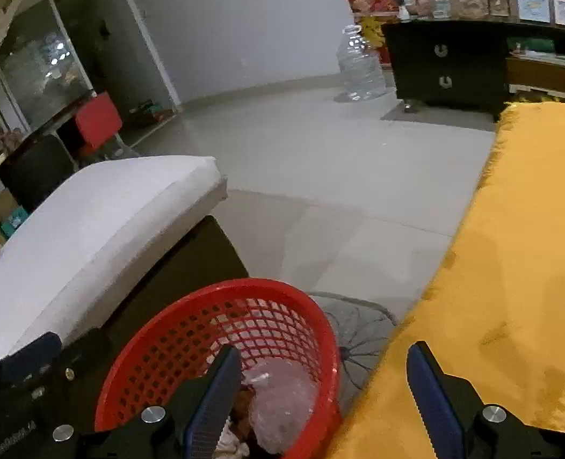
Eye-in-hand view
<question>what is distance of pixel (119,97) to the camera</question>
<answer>approximately 4.17 metres</answer>
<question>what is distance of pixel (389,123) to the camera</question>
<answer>approximately 1.35 metres</answer>
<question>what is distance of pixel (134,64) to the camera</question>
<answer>approximately 3.42 metres</answer>
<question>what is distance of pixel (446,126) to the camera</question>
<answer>approximately 1.17 metres</answer>
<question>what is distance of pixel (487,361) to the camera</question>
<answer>approximately 0.16 metres</answer>
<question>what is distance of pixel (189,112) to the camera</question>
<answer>approximately 3.25 metres</answer>
